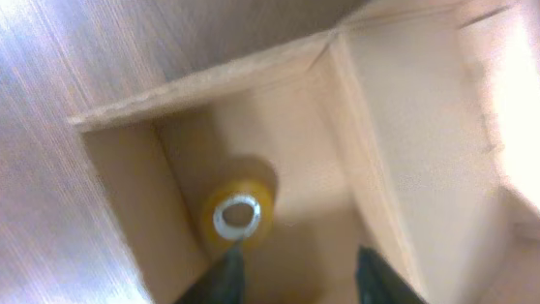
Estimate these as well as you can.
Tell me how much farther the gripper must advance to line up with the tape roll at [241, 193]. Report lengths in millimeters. Around 142 mm.
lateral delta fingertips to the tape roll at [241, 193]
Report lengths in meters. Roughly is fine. 0.05 m left.
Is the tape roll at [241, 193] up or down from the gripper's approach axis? Down.
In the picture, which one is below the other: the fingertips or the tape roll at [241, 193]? The fingertips.
